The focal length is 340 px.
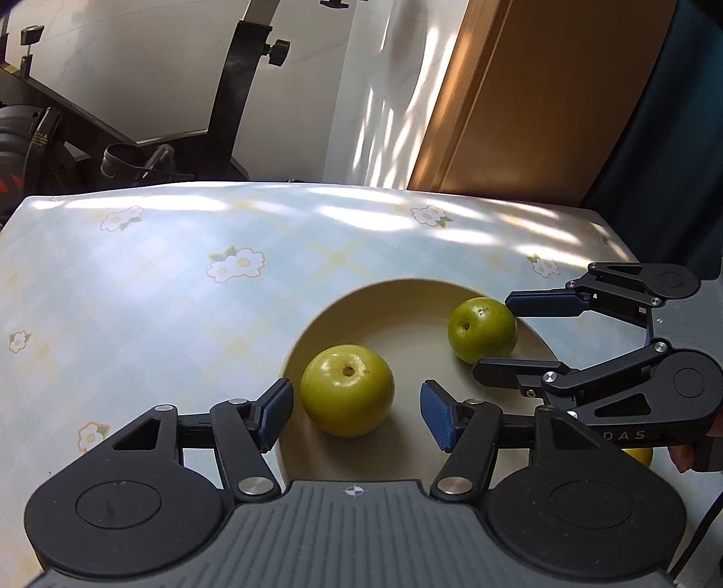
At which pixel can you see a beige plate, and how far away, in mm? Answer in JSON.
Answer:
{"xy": [406, 298], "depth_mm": 230}

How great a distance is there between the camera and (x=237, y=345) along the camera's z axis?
0.678ft

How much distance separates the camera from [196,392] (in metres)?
0.18

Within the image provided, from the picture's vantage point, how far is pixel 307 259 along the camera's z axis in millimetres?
266

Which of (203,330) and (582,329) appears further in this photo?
(582,329)

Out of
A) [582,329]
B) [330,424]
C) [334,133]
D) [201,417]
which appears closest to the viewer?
[201,417]

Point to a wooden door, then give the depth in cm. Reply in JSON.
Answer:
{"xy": [520, 100], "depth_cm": 32.0}

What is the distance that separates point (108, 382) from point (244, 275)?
0.417 ft

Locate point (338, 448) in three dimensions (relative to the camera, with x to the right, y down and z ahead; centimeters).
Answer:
(-0.9, 7.8, 17.4)

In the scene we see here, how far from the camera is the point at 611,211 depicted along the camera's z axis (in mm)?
486

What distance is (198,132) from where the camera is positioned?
0.56m

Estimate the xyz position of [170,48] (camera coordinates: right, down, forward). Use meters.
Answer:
(-0.466, -0.646, 0.564)

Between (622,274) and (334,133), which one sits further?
(334,133)

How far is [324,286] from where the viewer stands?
0.825 feet

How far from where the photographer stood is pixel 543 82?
0.30 meters

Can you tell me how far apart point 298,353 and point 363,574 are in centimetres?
14.6

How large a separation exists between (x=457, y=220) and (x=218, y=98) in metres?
0.49

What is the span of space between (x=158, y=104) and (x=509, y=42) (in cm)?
85.4

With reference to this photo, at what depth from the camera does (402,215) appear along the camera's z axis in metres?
0.33
